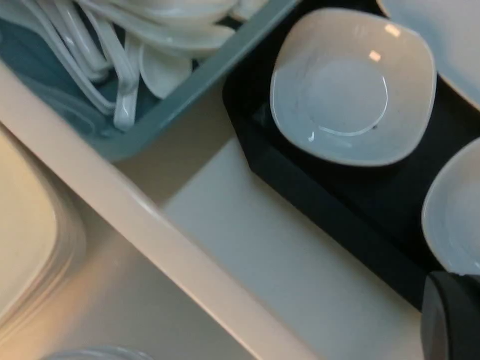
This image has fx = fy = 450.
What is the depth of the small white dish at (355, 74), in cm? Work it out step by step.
Physical size ≈ 12.6 cm
Edges: (274, 68), (431, 109)
Size in the image = √((431 - 274)² + (109 - 68)²) = 162 px
Depth = focal length × physical size / size in the image = 450 × 12.6 / 162 = 35.0 cm
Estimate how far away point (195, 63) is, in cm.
35.2
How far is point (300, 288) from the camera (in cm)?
35.1
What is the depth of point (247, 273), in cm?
35.0
